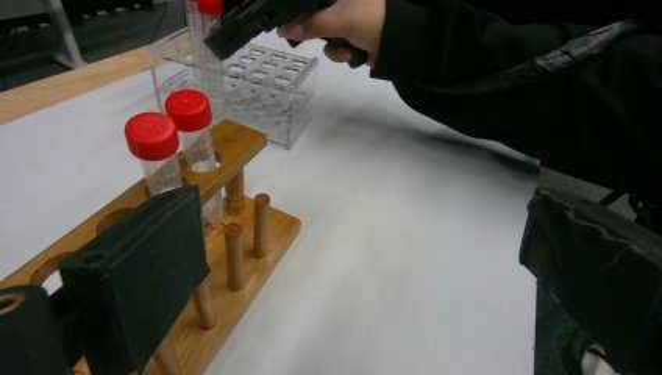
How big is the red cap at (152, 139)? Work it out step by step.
True size ~ 2.1 cm
Opposite edges: (152, 113), (152, 160)
Apparent size = 160 - 113 = 47 px
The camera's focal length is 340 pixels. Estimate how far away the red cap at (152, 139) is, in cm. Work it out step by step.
Depth = focal length * true size / apparent size = 340 * 2.1 / 47 = 15.2 cm
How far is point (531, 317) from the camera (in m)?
0.253
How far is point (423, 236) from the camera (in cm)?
30.0
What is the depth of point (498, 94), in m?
0.320
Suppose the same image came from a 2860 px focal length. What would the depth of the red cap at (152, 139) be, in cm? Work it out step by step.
Depth = focal length * true size / apparent size = 2860 * 2.1 / 47 = 127.8 cm
